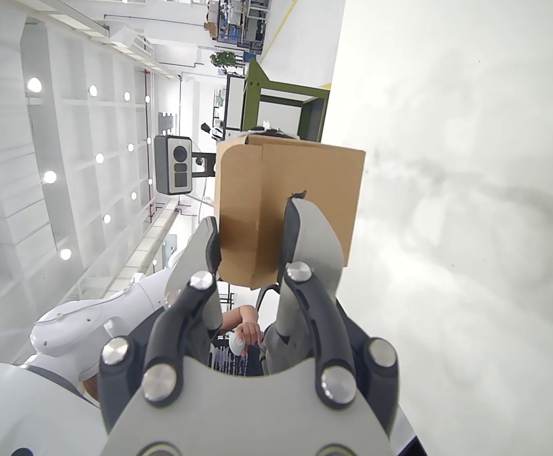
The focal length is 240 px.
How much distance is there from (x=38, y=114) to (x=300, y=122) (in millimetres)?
4411

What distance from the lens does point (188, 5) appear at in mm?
3174

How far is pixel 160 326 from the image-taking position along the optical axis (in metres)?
0.07

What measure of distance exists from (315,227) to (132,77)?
6.57 metres

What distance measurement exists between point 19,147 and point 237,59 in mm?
3541

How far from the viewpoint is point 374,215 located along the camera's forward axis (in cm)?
37.0

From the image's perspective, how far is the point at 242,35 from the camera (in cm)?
321.8

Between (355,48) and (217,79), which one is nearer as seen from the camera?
(355,48)

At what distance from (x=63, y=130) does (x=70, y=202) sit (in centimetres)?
118.6

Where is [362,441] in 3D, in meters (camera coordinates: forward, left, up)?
(0.050, -0.018, -0.046)

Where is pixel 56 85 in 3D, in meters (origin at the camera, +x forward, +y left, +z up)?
(3.152, 3.426, 2.205)

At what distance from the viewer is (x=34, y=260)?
128.20 inches

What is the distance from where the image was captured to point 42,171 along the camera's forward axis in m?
3.36

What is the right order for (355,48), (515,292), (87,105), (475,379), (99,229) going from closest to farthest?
(515,292) → (475,379) → (355,48) → (87,105) → (99,229)

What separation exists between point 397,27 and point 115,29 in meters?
5.02

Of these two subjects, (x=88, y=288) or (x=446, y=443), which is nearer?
(x=446, y=443)

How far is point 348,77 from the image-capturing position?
0.43 metres

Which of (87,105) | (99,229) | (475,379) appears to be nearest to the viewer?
(475,379)

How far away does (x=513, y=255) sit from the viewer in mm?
188

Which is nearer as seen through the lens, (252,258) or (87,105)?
(252,258)

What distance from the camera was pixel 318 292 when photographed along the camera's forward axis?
8.2cm

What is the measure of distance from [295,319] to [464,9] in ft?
1.13

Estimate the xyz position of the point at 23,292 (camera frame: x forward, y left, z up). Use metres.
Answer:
(3.075, 3.712, -0.972)
